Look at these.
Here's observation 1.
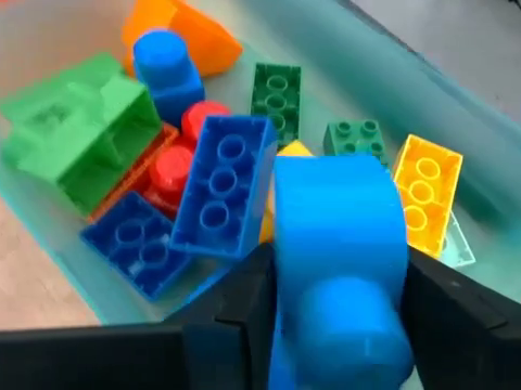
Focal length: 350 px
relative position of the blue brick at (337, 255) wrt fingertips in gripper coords 0.1 inches left, 0.5 inches up and 0.9 inches back
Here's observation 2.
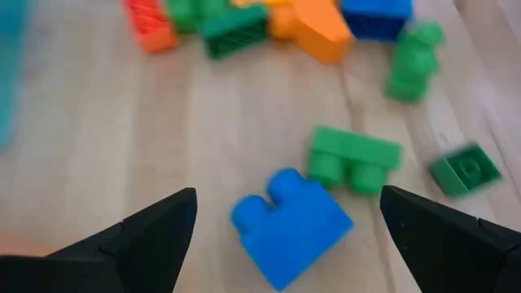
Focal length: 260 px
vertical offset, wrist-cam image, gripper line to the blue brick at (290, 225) 1.8 inches down
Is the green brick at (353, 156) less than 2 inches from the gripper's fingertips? No
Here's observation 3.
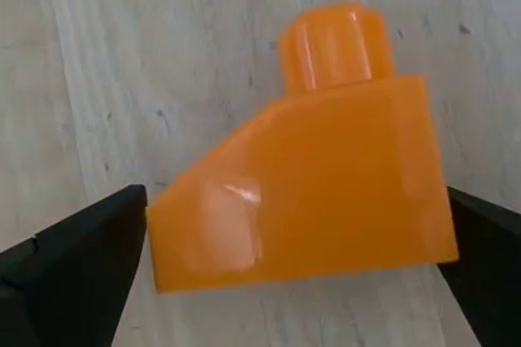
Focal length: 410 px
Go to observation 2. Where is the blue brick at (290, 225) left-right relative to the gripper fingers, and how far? 0.3 inches right
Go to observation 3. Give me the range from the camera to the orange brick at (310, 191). ~3.3 inches
